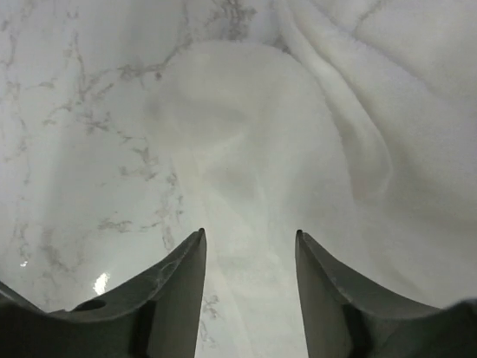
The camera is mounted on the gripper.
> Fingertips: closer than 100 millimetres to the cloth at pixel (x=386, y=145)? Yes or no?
no
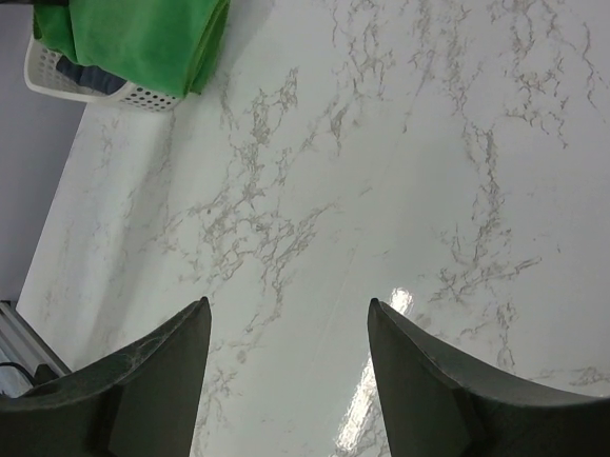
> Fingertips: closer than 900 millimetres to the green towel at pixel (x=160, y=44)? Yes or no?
yes
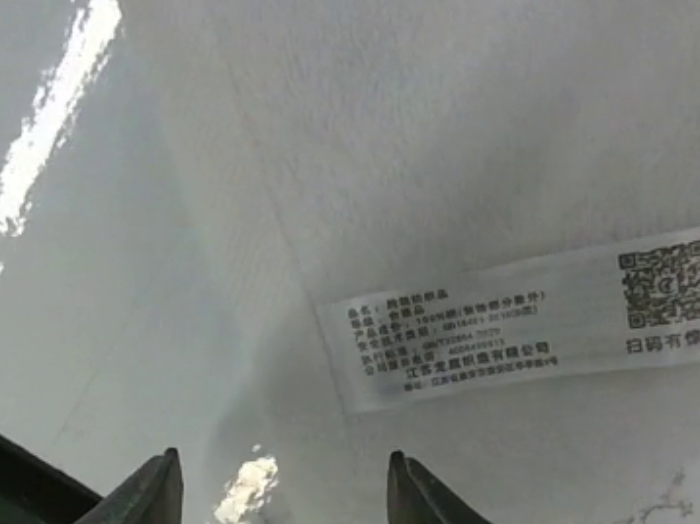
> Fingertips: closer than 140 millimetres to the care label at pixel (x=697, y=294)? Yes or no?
yes
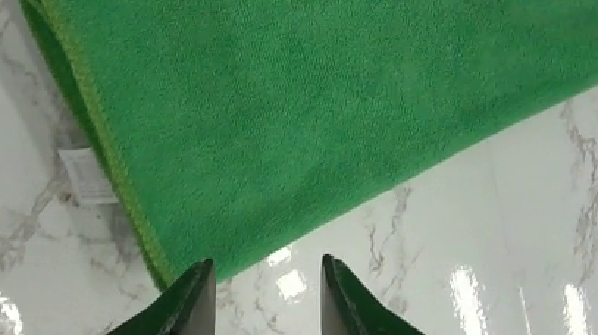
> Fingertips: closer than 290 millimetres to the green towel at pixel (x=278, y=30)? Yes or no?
yes
